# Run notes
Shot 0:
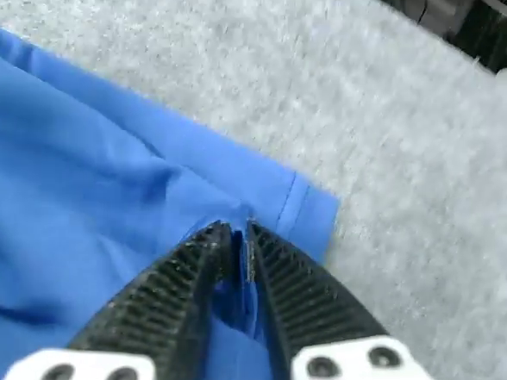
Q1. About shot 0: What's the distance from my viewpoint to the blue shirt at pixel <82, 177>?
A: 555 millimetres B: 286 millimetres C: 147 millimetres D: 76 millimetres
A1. C

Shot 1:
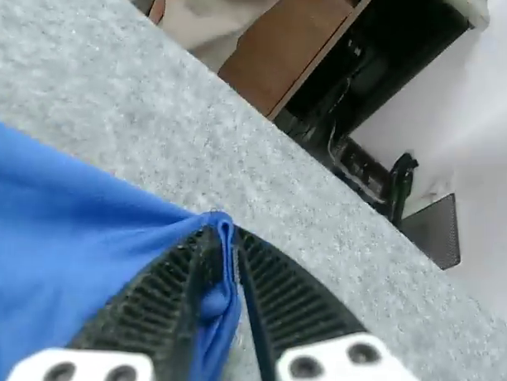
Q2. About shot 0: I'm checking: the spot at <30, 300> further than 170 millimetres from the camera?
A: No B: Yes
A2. A

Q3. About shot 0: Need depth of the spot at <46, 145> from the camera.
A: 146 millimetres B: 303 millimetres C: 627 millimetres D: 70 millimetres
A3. A

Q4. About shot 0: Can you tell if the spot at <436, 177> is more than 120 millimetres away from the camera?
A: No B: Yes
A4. B

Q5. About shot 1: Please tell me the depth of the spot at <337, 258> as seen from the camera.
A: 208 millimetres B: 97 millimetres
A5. A

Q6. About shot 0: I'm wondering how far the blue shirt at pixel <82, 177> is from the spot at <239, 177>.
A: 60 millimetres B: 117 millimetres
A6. A

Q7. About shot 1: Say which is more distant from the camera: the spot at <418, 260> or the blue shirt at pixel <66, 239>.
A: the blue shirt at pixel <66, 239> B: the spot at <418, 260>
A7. B

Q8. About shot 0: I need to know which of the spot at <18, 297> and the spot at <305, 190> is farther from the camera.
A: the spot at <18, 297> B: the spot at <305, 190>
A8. B

